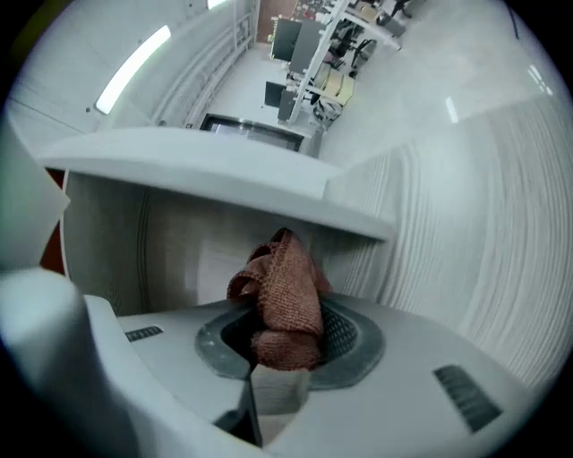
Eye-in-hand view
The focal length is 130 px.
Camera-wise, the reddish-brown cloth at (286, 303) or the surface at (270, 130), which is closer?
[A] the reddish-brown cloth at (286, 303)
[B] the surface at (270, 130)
A
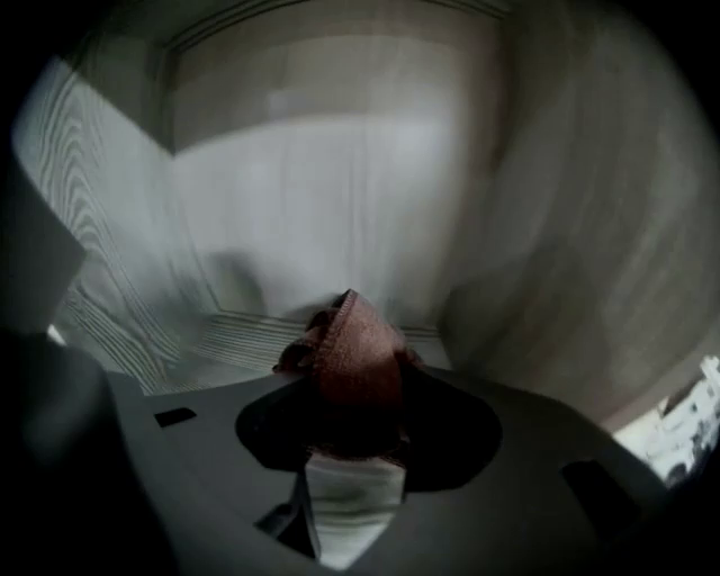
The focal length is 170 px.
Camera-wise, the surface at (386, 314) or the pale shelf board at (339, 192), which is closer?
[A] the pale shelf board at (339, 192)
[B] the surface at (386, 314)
A
